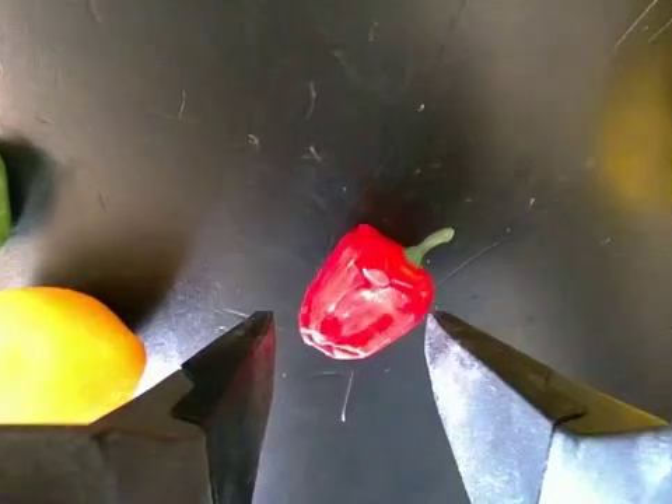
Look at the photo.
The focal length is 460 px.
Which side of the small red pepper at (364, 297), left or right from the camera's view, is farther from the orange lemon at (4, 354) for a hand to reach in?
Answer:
right
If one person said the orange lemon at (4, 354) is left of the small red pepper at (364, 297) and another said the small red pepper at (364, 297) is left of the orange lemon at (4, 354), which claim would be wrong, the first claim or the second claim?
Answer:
the second claim
